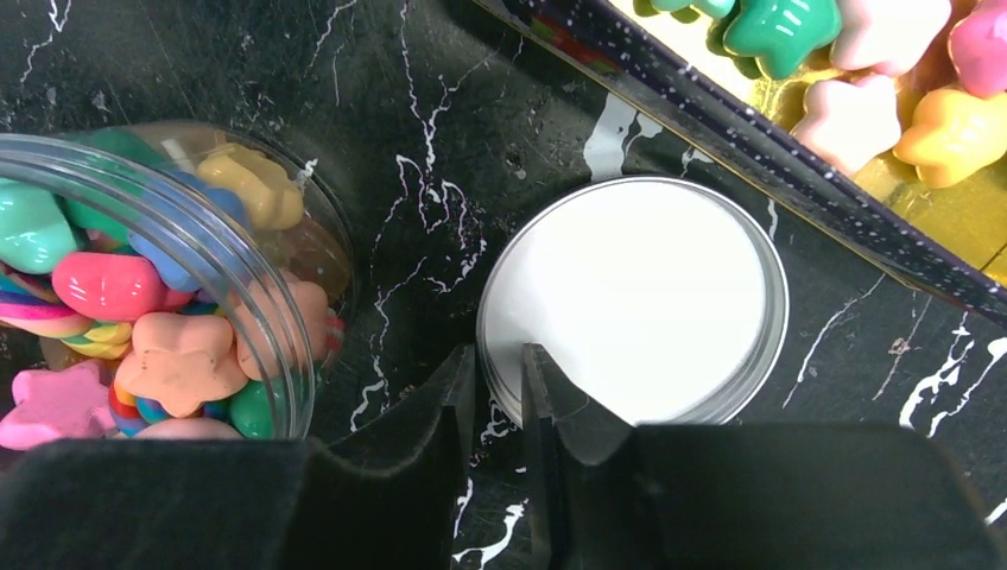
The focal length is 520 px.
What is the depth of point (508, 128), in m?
0.131
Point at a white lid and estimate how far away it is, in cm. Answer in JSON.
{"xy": [627, 285], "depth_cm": 14.4}
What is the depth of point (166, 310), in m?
0.107
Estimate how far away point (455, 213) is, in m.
0.138
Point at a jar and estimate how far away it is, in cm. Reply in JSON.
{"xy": [179, 198], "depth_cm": 8.2}
